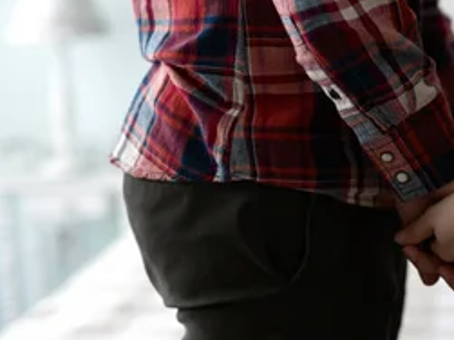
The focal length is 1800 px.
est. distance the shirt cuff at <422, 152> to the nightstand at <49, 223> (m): 2.31
